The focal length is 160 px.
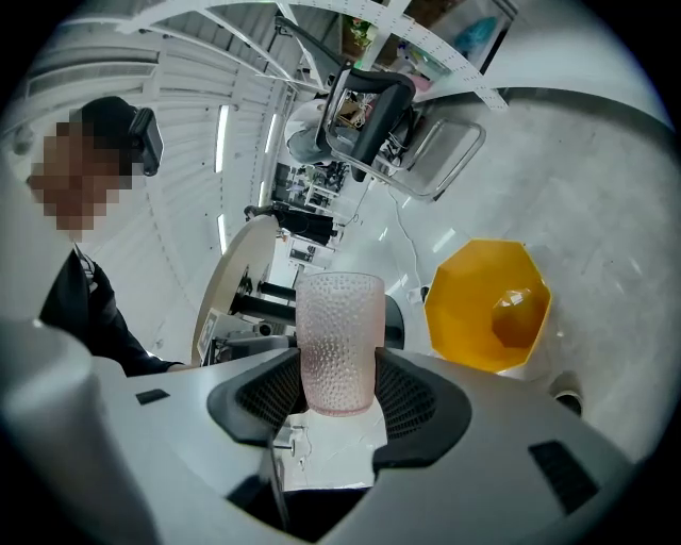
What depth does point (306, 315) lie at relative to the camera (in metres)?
0.101

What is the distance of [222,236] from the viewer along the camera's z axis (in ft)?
12.248

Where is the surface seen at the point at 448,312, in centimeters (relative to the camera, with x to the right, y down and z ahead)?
(25.7, 9.9, 32.2)

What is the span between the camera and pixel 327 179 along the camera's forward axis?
389.9cm

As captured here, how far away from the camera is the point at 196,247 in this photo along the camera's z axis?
3281 millimetres

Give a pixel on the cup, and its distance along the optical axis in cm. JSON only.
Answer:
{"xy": [338, 341], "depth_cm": 9.4}

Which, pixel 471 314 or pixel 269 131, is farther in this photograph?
pixel 269 131

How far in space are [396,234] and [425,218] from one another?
0.944 ft

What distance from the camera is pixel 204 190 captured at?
9.509 ft

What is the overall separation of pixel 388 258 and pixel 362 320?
1089 mm

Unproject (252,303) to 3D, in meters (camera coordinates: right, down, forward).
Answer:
(-0.340, 0.139, 0.600)

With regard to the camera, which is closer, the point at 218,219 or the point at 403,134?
the point at 403,134

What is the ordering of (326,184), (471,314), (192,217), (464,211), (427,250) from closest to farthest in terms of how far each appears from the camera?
(471,314) < (464,211) < (427,250) < (192,217) < (326,184)

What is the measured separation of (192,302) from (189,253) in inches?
56.21

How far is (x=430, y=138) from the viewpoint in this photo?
87.9cm

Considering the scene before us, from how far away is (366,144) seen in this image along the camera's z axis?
2.016 ft

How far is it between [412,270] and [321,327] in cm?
84.6

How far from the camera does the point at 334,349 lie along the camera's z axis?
3.71 inches
